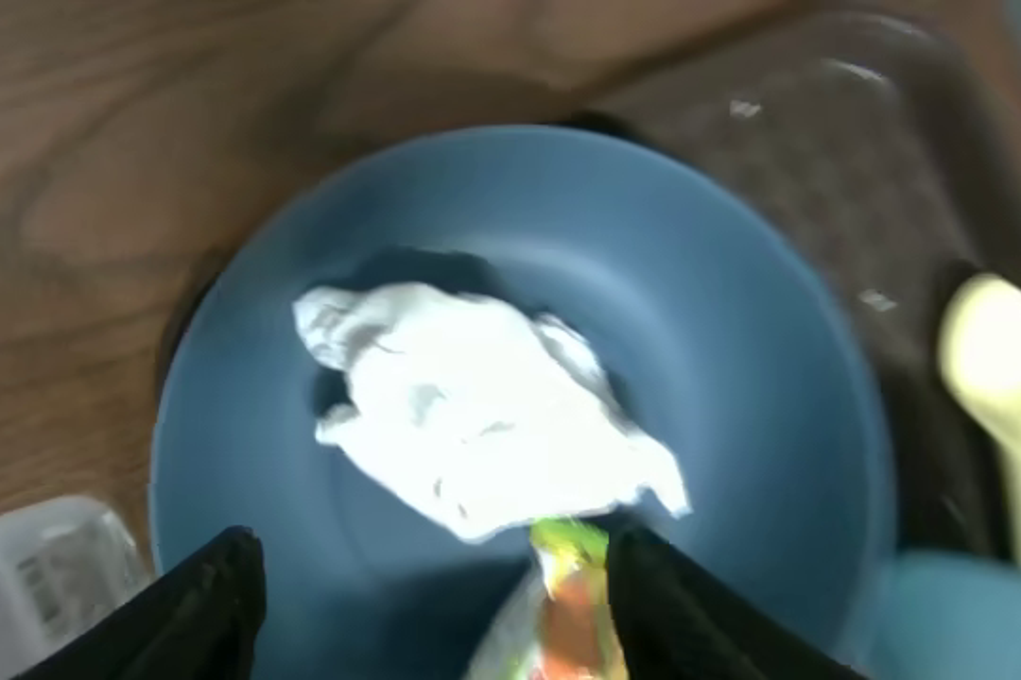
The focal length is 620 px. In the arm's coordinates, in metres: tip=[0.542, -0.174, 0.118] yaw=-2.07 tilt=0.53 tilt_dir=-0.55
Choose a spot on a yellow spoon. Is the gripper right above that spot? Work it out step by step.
Yellow spoon: pixel (987, 318)
Where the gripper would land: (418, 472)
Error right in the image ≈ 0.196 m
Error up in the image ≈ 0.051 m
Image right, in the arm's axes = (cos(yaw), sin(yaw)) = (cos(-2.07), sin(-2.07)) = (-0.479, -0.878)
Image up, in the arm's axes = (-sin(yaw), cos(yaw)) = (0.878, -0.479)
Move = error right × image right + error up × image up = 0.196 × (-0.479, -0.878) + 0.051 × (0.878, -0.479) = (-0.049, -0.197) m
Goal = tip + move = (0.542, -0.174) + (-0.049, -0.197) = (0.493, -0.371) m
Distance to move = √((-0.049)² + (-0.197)²) = 0.203 m
Lined up (within 0.02 m)? 0.203 ≥ 0.02, so no
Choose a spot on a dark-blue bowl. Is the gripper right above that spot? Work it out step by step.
Dark-blue bowl: pixel (551, 218)
Where the gripper would land: (418, 472)
Error right in the image ≈ 0.041 m
Error up in the image ≈ 0.081 m
Image right, in the arm's axes = (cos(yaw), sin(yaw)) = (cos(-2.07), sin(-2.07)) = (-0.479, -0.878)
Image up, in the arm's axes = (-sin(yaw), cos(yaw)) = (0.878, -0.479)
Move = error right × image right + error up × image up = 0.041 × (-0.479, -0.878) + 0.081 × (0.878, -0.479) = (0.051, -0.075) m
Goal = tip + move = (0.542, -0.174) + (0.051, -0.075) = (0.593, -0.249) m
Distance to move = √(0.051² + (-0.075)²) = 0.091 m
Lined up (within 0.02 m)? 0.091 ≥ 0.02, so no
